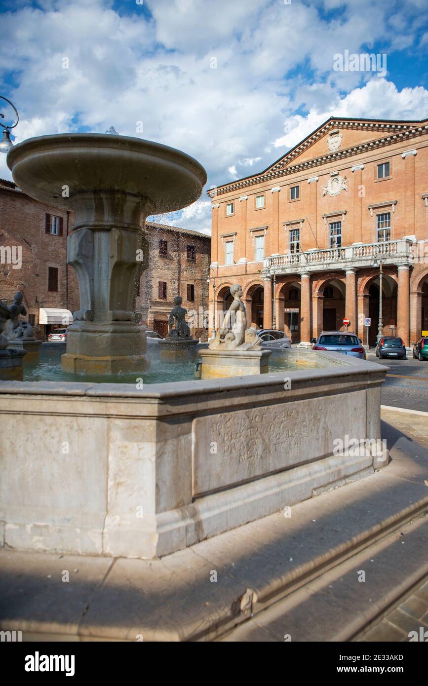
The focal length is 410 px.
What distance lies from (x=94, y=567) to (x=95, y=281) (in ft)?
12.3

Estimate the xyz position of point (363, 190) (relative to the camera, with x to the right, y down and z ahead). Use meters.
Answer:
(11.45, -11.66, 31.59)

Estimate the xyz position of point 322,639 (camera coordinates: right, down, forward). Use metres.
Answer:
(0.59, 1.60, 2.22)

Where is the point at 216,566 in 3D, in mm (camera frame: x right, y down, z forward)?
(19, 1450, 2680)

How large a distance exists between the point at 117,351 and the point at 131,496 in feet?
9.46

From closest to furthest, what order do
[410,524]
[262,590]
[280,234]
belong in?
[262,590] → [410,524] → [280,234]

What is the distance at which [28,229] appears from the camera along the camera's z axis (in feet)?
98.7

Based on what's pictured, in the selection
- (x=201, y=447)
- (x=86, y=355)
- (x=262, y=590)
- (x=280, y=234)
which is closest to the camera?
(x=262, y=590)

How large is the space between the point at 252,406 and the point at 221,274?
3793 cm

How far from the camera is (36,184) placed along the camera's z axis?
5309 millimetres

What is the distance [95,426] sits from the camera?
2764 mm

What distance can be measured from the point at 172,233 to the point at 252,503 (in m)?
41.3

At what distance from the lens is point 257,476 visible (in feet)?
11.0

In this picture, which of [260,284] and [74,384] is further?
[260,284]

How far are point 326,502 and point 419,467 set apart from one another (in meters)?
1.70

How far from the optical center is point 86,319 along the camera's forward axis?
5504mm

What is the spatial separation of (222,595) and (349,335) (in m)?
14.5

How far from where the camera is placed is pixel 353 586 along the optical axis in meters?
2.68

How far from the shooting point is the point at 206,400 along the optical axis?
2926 mm

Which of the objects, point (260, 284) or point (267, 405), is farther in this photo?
point (260, 284)

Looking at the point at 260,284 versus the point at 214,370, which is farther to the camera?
the point at 260,284

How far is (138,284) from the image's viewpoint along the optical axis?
5855mm

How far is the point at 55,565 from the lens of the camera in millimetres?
2641
